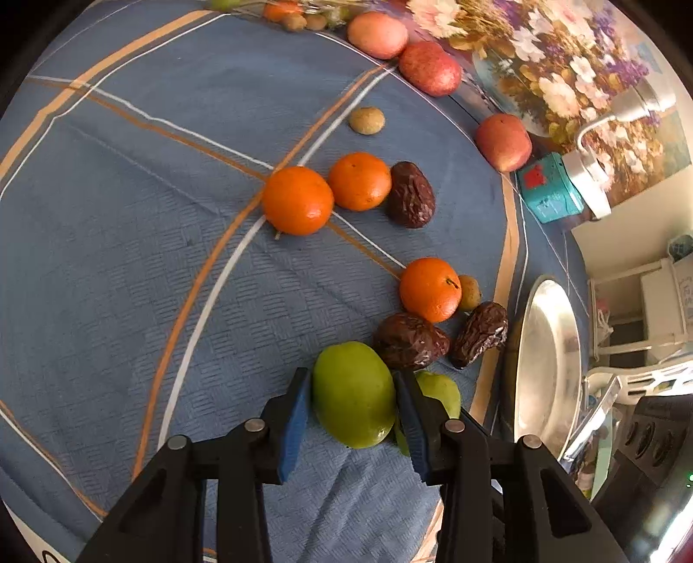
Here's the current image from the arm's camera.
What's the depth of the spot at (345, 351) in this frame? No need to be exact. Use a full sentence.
The distance from the camera to the spot at (345, 351) comes out to 12 centimeters.

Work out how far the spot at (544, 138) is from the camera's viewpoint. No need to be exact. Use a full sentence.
The spot at (544, 138) lies at roughly 26 centimeters from the camera.

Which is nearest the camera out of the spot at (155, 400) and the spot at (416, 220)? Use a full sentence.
Of the spot at (416, 220) and the spot at (155, 400), the one nearer the lens is the spot at (155, 400).

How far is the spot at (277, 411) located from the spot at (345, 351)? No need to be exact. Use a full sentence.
Measured in 3D, the distance from the spot at (277, 411) to the spot at (345, 351) is 4 centimeters.

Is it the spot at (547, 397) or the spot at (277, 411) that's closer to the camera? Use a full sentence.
Of the spot at (277, 411) and the spot at (547, 397), the one nearer the lens is the spot at (277, 411).

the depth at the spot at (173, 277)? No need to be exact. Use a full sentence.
The depth of the spot at (173, 277) is 10 centimeters.

